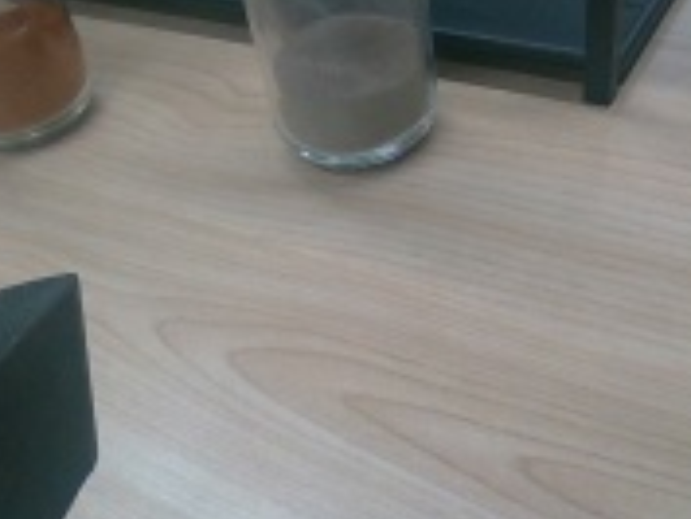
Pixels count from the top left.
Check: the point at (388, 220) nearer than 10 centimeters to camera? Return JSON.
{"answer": false}
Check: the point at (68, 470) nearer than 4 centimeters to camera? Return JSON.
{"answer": false}
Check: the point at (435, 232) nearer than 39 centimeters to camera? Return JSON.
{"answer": true}
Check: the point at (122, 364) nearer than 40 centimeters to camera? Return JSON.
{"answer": true}
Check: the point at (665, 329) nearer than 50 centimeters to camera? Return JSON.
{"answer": true}
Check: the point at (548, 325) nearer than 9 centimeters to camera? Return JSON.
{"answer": false}
